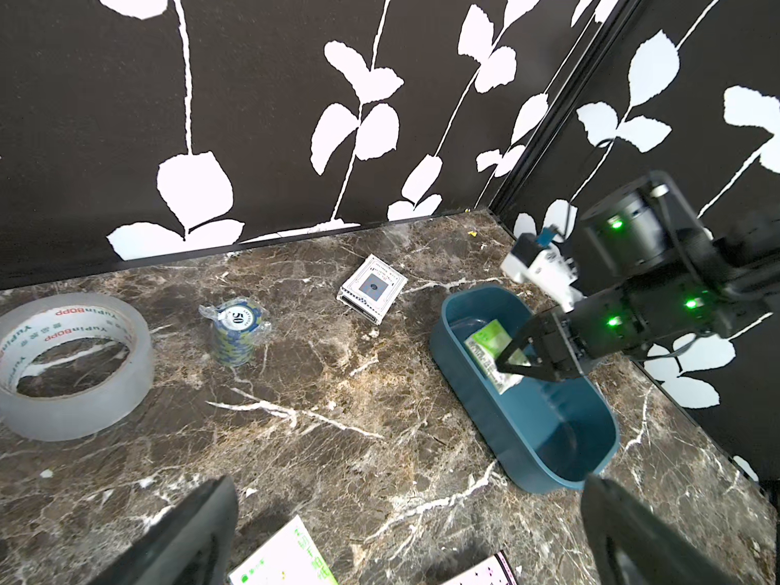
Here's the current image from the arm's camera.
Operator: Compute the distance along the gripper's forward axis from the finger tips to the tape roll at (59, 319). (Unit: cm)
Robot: 18 cm
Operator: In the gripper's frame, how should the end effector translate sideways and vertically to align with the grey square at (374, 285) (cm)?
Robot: left 6 cm / down 11 cm
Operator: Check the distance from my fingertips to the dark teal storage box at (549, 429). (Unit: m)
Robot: 0.43 m
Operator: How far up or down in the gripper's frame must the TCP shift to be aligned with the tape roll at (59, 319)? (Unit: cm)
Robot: down 5 cm
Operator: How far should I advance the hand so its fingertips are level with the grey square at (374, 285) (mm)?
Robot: 367 mm
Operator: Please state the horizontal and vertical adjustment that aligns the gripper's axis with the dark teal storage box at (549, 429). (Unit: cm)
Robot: right 18 cm / down 27 cm
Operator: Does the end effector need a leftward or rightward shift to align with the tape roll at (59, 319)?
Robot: left
